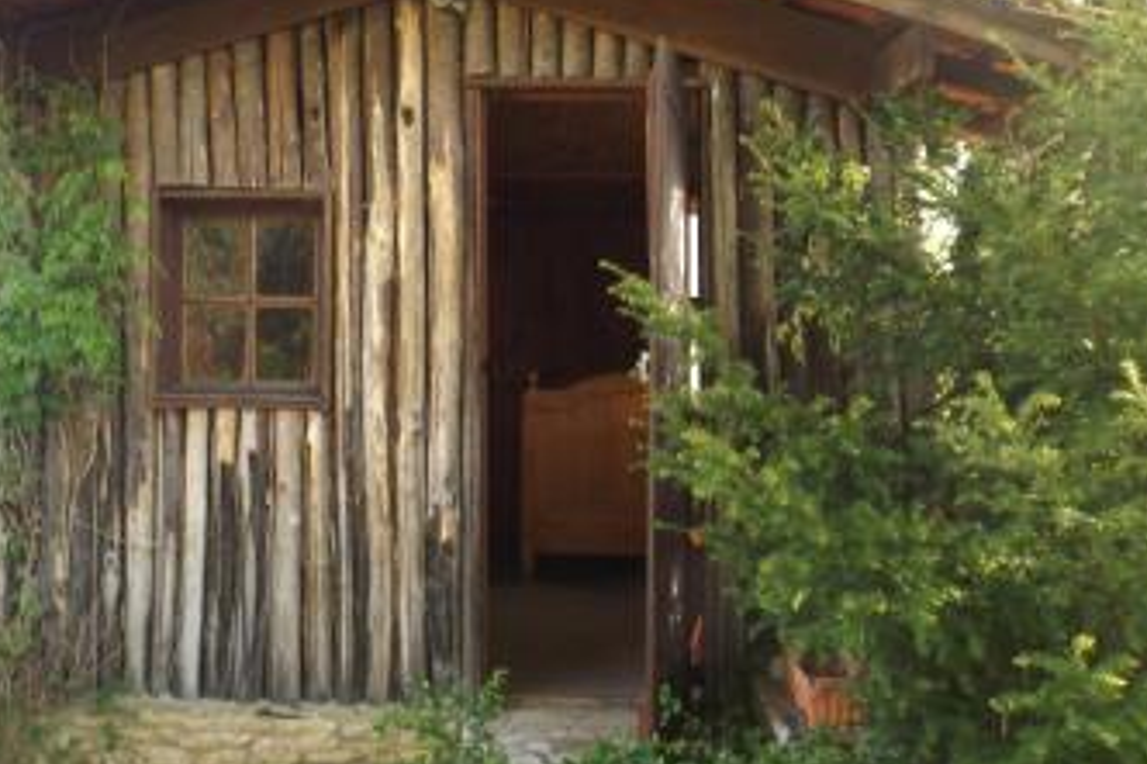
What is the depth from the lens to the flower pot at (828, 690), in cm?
414.5
